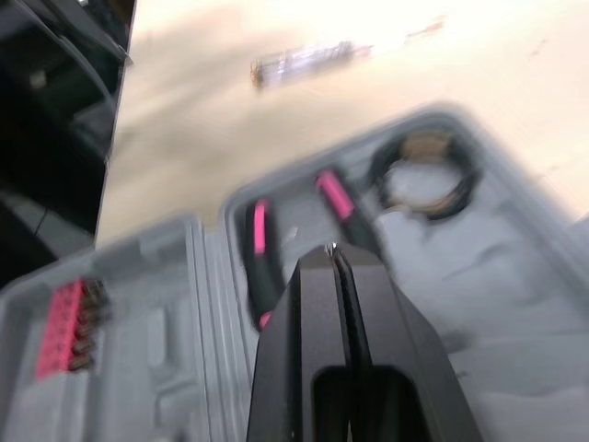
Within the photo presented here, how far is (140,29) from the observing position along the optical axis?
0.44m

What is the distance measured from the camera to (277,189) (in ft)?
0.62

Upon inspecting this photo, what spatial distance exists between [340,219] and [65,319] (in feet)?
0.47

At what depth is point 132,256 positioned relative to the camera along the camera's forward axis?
195mm

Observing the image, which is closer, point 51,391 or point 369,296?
point 369,296

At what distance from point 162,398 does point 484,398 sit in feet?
0.39

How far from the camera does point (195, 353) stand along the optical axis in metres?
0.15

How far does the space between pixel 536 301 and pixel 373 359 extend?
98 mm

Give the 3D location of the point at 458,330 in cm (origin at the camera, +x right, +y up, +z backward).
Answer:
(5.8, -3.9, -12.8)

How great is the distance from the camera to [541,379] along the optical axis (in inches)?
4.41

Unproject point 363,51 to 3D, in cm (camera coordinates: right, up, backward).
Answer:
(4.9, 12.2, -26.0)

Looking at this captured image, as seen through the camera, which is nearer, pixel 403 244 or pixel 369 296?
pixel 369 296

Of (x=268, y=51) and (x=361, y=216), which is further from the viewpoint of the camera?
(x=268, y=51)

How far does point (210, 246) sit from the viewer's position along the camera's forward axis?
17.9 cm

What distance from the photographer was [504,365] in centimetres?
11.7

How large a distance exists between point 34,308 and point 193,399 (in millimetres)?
121

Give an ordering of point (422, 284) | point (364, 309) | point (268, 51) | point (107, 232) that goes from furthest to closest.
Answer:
point (268, 51), point (107, 232), point (422, 284), point (364, 309)

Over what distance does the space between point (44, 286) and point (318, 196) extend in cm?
15.9

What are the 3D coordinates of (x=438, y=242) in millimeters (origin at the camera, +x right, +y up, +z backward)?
(59, -9, -150)

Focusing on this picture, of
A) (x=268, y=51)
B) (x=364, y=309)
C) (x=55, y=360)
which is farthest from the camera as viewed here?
(x=268, y=51)

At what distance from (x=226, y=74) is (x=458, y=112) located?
8.12 inches

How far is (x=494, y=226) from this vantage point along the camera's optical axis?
0.15 meters

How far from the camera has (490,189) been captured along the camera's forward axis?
0.504 ft
